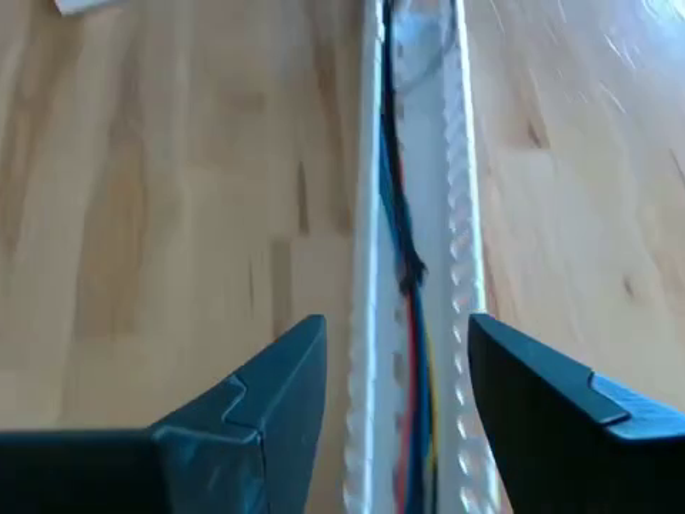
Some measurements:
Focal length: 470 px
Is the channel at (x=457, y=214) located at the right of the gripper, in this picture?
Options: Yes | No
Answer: Yes
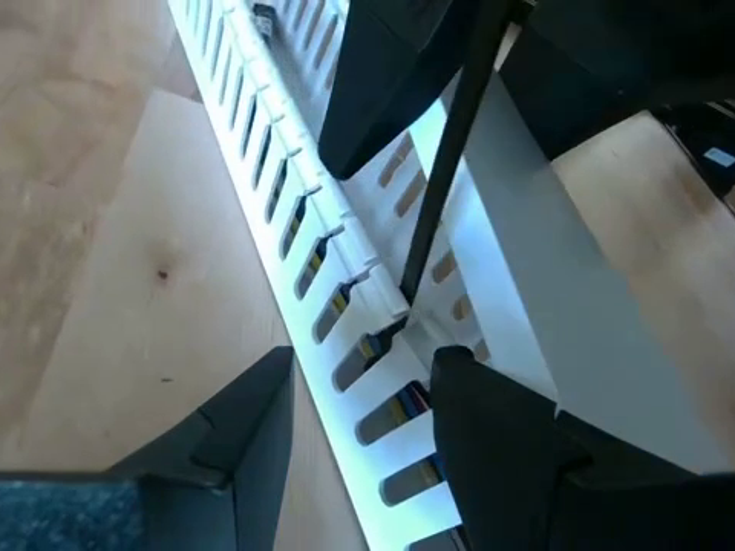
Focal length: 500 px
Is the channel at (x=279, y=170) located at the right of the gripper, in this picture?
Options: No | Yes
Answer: No
